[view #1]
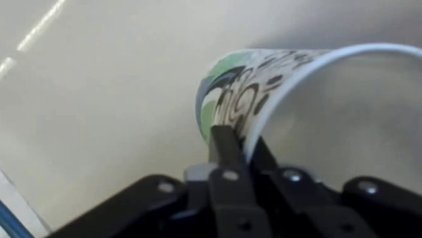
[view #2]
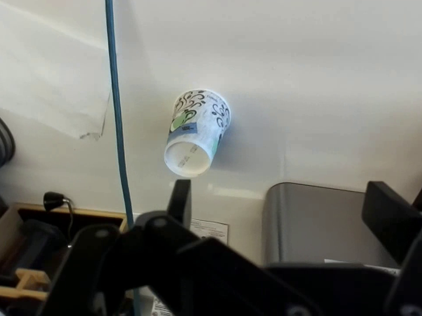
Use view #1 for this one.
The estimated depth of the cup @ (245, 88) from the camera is 187 millimeters.
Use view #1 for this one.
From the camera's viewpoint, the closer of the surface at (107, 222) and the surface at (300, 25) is the surface at (107, 222).
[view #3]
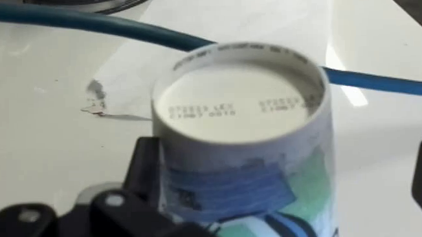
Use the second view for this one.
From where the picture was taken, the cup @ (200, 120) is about 422 millimeters away.
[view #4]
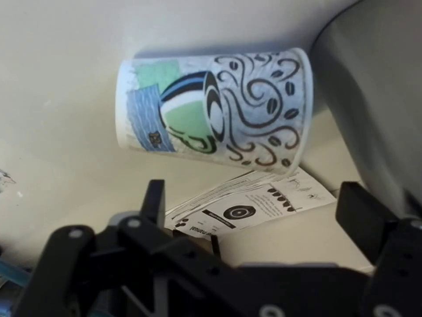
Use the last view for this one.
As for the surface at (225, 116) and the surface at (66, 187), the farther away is the surface at (66, 187).
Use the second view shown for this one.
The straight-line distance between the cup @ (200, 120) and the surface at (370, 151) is 270 millimeters.
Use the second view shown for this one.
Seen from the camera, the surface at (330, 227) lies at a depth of 490 millimeters.
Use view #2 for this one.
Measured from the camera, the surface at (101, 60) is 462 millimeters away.
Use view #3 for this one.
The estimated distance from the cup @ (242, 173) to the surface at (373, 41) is 298 millimeters.
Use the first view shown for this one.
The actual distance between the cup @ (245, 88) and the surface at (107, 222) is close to 99 millimeters.
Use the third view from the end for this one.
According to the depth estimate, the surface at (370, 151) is 489 millimeters from the camera.
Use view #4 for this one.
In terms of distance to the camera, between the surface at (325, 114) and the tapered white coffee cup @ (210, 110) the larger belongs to the surface at (325, 114).
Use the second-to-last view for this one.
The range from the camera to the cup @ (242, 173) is 141 millimeters.
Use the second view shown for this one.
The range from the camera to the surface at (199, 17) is 407 millimeters.
